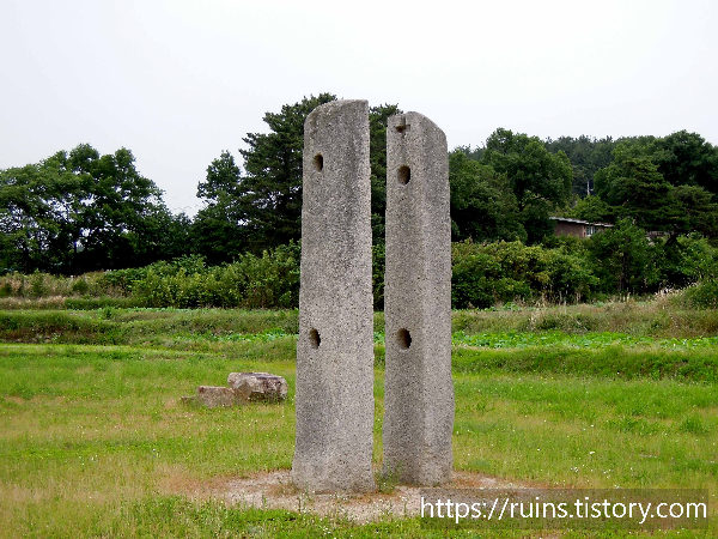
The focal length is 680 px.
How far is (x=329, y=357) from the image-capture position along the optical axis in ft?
28.7

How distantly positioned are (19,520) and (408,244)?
5780 millimetres

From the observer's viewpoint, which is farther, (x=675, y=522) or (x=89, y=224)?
(x=89, y=224)

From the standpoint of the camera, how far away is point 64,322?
1142 inches

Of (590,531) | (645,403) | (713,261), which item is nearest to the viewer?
(590,531)

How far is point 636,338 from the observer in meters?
23.1

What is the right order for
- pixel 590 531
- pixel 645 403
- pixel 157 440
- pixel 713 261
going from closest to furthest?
pixel 590 531, pixel 157 440, pixel 645 403, pixel 713 261

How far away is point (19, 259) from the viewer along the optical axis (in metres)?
50.5

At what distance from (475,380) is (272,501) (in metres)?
11.4

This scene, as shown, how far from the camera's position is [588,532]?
7.54 m

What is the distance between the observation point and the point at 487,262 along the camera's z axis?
37.2 metres

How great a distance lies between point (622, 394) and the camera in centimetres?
1534

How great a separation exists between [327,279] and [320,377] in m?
1.27

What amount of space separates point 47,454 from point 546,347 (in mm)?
15136

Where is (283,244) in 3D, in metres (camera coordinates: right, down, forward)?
(-4.60, -1.48, 41.09)

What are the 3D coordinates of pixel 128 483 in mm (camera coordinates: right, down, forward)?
(-3006, 2788, 8867)

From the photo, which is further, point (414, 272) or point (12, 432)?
point (12, 432)

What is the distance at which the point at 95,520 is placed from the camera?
7.39 metres

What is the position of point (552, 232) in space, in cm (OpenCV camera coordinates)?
(1525, -288, 5362)

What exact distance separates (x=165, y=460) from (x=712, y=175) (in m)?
56.5

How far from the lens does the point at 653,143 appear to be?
59.6 meters

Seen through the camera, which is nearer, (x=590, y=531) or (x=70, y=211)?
(x=590, y=531)

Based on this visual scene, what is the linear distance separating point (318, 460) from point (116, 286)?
121ft
